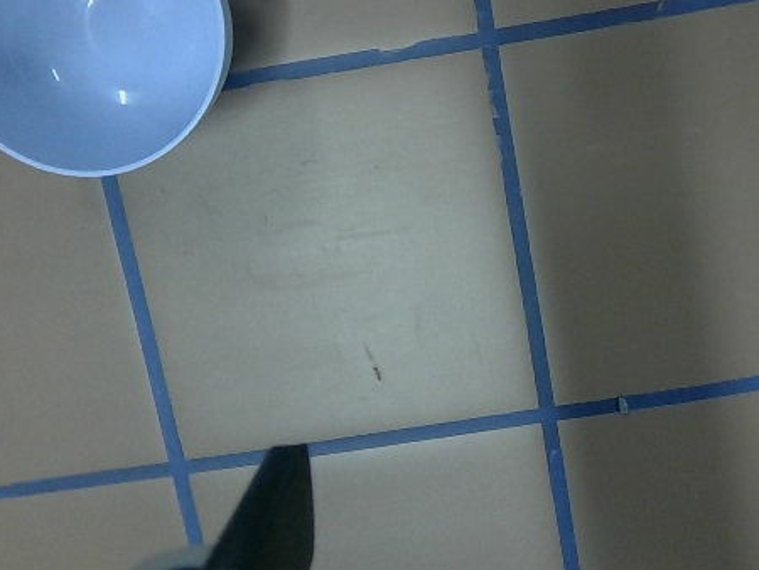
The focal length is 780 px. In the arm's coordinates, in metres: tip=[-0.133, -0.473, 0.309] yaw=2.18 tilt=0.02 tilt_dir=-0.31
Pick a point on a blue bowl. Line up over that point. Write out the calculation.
Blue bowl: at (86, 22)
Going straight down, the gripper lands at: (515, 207)
Offset right in the picture ~ -0.244 m
Offset up in the picture ~ 0.114 m
Picture right, in the arm's axes = (cos(yaw), sin(yaw)) = (cos(2.18), sin(2.18)) = (-0.572, 0.820)
Picture up, in the arm's axes = (-sin(yaw), cos(yaw)) = (-0.820, -0.572)
Move = offset right * picture right + offset up * picture up = -0.244 * (-0.572, 0.820) + 0.114 * (-0.820, -0.572) = (0.046, -0.265) m
Goal = tip + move = (-0.133, -0.473) + (0.046, -0.265) = (-0.087, -0.738) m
Distance to move = sqrt(0.046**2 + (-0.265)**2) = 0.269 m
Lined up already (within 0.02 m)? 0.269 >= 0.02, so no
